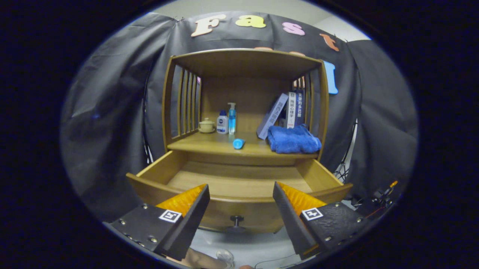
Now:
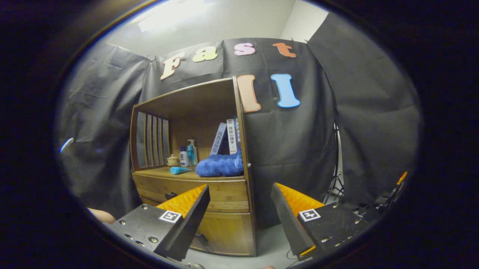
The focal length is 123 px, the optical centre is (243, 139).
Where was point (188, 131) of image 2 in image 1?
[228, 94]
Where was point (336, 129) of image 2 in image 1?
[355, 122]
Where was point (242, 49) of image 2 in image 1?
[291, 28]
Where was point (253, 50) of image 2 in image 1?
[302, 32]
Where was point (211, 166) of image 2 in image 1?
[296, 143]
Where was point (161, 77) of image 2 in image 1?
[193, 34]
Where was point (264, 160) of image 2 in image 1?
hidden
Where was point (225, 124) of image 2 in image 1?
[287, 96]
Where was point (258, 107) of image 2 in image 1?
hidden
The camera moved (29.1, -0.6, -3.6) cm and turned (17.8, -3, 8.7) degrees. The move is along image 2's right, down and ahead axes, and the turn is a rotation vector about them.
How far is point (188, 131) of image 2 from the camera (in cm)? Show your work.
Match in image 1: (228, 94)
Lens distortion: too large to triangulate
Depth ≈ 77.5 cm
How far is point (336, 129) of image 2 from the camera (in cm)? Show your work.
Match in image 1: (355, 122)
Lens distortion: too large to triangulate
Depth ≈ 72.2 cm
